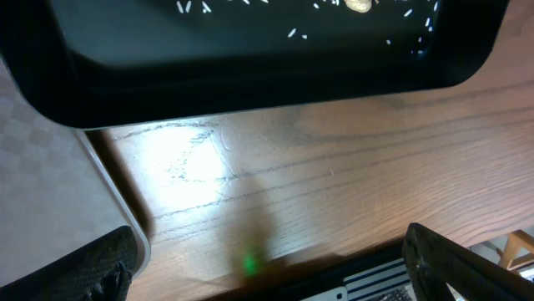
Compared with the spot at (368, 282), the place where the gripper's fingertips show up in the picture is higher.
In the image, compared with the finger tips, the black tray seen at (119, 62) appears higher.
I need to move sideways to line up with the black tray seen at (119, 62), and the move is 0.092 meters left.
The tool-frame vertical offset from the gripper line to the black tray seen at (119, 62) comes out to 0.051 meters up.
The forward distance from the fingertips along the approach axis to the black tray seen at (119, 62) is 0.104 meters.
